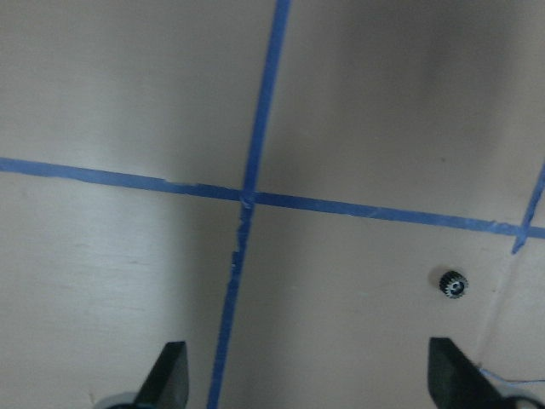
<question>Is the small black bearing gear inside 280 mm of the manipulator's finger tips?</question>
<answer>yep</answer>
